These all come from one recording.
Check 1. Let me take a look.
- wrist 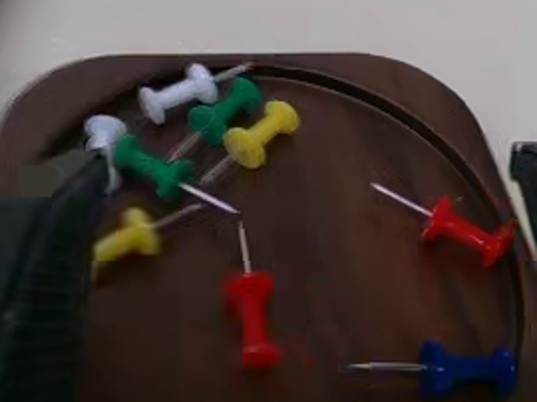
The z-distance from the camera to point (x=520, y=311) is 14.3 centimetres.
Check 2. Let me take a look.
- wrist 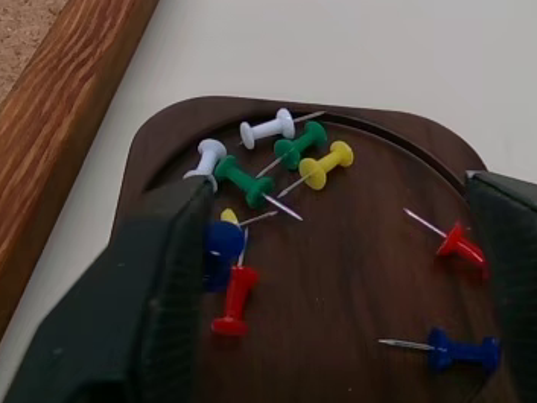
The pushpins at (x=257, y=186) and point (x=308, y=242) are 1.8 centimetres apart.
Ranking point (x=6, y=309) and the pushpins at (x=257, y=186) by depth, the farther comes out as the pushpins at (x=257, y=186).
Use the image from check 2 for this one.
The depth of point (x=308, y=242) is 14.7 centimetres.
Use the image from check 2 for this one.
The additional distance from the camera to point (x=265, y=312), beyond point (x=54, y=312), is 6.3 centimetres.
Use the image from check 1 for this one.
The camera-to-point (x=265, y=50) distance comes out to 18.1 centimetres.
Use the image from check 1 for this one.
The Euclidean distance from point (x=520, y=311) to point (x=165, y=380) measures 6.3 centimetres.
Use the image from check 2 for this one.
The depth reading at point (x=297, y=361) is 12.9 centimetres.
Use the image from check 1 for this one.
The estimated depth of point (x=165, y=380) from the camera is 12.4 centimetres.
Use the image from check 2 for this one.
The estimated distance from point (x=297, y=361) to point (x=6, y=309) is 6.1 centimetres.
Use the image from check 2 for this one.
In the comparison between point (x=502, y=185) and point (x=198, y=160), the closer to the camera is point (x=502, y=185).
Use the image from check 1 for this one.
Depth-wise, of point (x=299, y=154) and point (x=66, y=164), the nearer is point (x=66, y=164).
